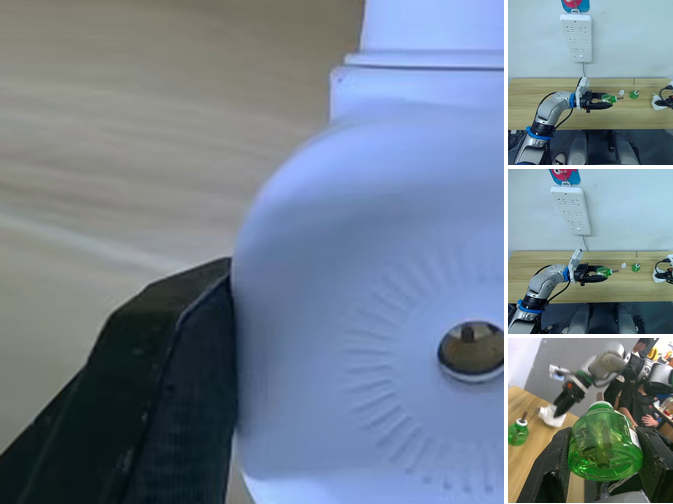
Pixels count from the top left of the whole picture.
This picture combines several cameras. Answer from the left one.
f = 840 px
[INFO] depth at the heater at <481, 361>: 92 millimeters.
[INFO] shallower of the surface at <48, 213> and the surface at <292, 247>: The surface at <292, 247>.
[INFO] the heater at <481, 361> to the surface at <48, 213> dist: 115 millimeters.
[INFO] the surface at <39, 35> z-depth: 173 millimeters.
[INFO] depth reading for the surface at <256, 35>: 158 millimeters.
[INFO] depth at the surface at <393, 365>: 93 millimeters.
